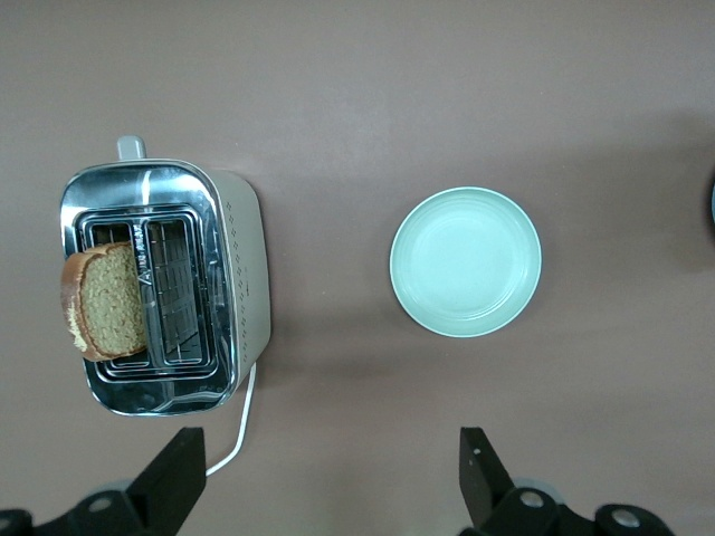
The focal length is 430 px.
- Which object is physically narrower, the blue plate @ [465, 257] or the bread slice @ [101, 285]?
[A] the blue plate
[B] the bread slice
- [B] the bread slice
- Is the bread slice @ [101, 285] positioned on the right or on the left of the blue plate @ [465, 257], as seen in the image?
[A] right
[B] left
- [B] left
- If the toaster @ [187, 217] stays put, does the blue plate @ [465, 257] need a nudge closer to the camera or farther from the camera to meet it?
[A] farther
[B] closer
- [B] closer
- Pick right or left: where is the toaster @ [187, 217] relative to the blue plate @ [465, 257] in the photo?
[A] right
[B] left
- [B] left
- Moving the blue plate @ [465, 257] so it sits at the bread slice @ [101, 285]: farther from the camera, or closer to the camera?
[A] closer
[B] farther
- [A] closer
